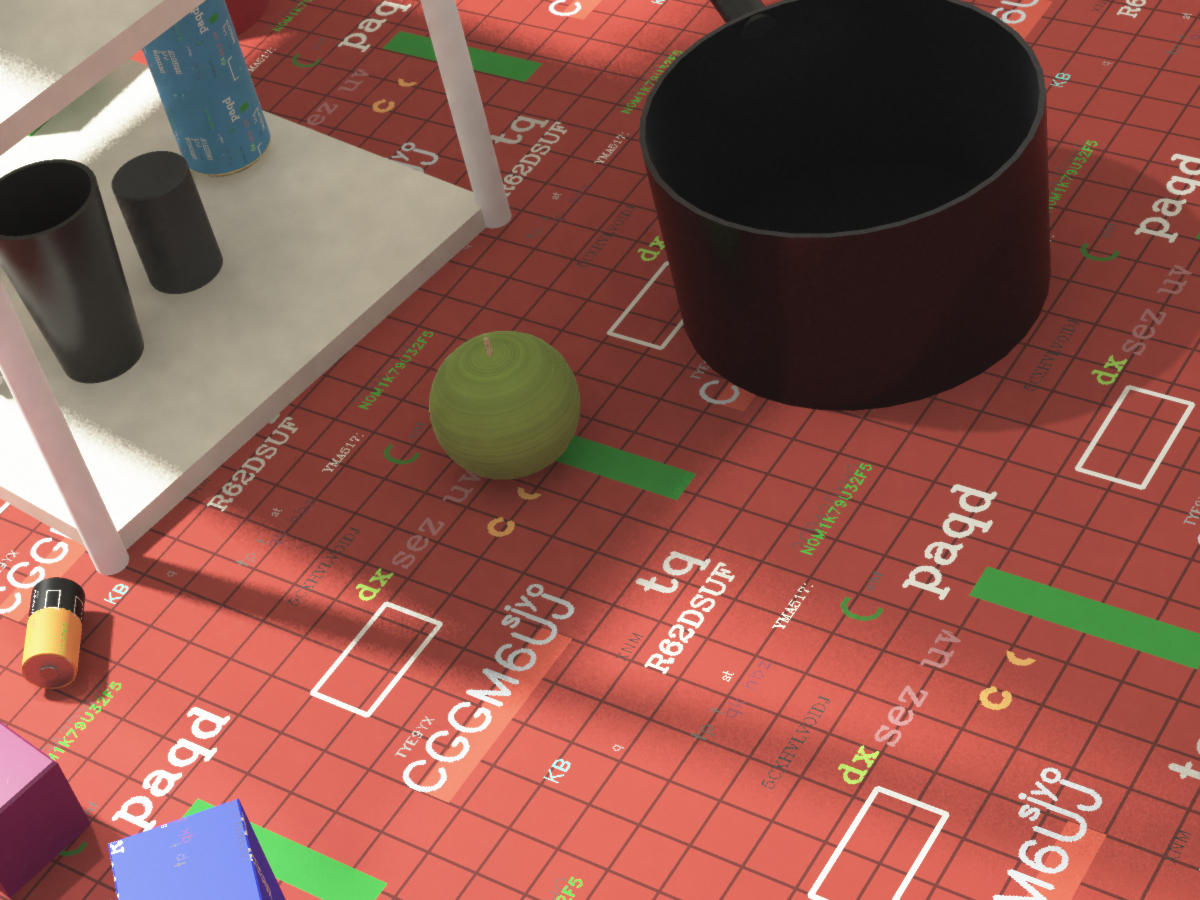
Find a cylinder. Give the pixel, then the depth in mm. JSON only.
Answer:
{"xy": [167, 222], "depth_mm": 1288}

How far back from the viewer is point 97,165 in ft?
4.68

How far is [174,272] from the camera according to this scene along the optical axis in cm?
131.1

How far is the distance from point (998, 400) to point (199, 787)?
42.6cm

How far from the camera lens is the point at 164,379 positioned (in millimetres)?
1273

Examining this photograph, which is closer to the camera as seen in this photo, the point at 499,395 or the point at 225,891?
the point at 225,891

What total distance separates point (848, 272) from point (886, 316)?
0.04 metres

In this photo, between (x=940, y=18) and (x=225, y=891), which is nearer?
(x=225, y=891)

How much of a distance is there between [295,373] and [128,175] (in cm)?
14.9

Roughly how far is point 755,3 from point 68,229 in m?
0.37

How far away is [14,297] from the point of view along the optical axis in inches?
53.05

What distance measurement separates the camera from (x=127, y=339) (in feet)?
4.18

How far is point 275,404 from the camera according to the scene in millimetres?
1254

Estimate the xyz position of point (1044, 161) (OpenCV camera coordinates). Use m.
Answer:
(0.216, -0.140, 1.158)

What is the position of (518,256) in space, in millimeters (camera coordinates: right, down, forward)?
(-45, -107, 1316)

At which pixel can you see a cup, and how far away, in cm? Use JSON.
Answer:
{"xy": [68, 268], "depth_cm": 121.9}

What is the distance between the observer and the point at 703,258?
1.15 meters

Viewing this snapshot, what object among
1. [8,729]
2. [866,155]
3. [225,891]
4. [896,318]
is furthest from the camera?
[866,155]

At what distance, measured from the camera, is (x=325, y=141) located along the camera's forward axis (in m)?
1.40
